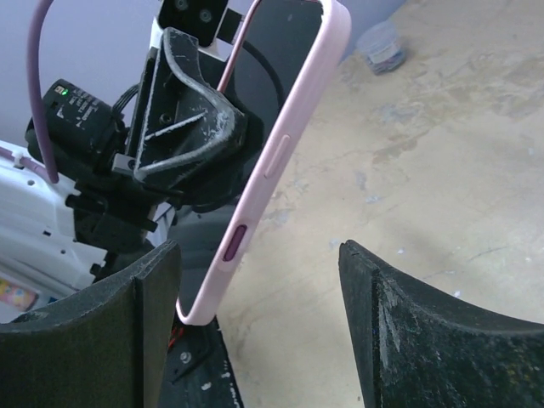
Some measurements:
So which is further, the spot at 417,23 or the spot at 283,391?
Answer:
the spot at 417,23
Can you tell how far the spot at 106,74 is from the camera, in cm?
Answer:
60.3 cm
From the camera's point of view, which is nearer: the spot at 284,299 or the spot at 2,109?
Answer:
the spot at 284,299
